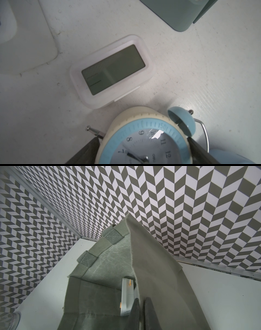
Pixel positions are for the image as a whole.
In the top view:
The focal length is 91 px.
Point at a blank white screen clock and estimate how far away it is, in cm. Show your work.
Position in the image: (113, 70)
Opposite edges: (76, 90), (150, 53)
Apparent size = √((150 - 76)² + (90 - 53)²) = 83 px
True size ≈ 10.5 cm
Distance = focal length · true size / apparent size = 91 · 10.5 / 83 = 11.5 cm
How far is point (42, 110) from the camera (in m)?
0.117
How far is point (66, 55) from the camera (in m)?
0.127
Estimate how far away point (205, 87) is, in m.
0.142
